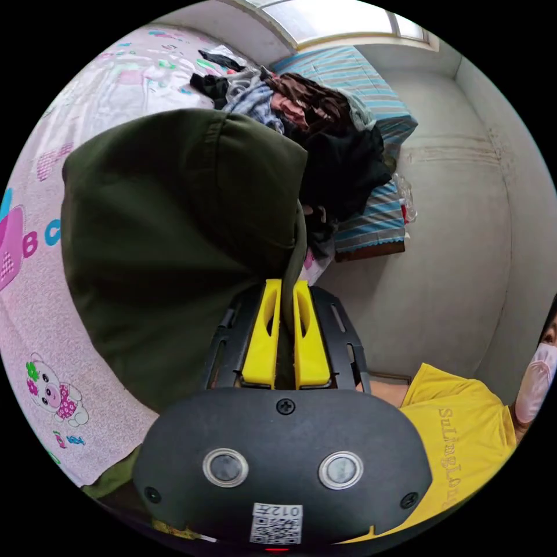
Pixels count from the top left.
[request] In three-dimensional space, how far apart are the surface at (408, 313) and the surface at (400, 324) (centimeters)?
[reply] 20.8 centimeters or so.
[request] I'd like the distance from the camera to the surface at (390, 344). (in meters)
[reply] Looks like 2.046 meters.
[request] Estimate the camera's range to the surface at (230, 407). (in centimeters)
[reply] 4.5 centimeters or so.
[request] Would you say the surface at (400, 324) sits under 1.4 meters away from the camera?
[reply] no
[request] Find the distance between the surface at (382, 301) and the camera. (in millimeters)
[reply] It's roughly 1975 millimeters from the lens.
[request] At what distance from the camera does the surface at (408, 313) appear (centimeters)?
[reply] The camera is 182.3 centimeters from the surface at (408, 313).
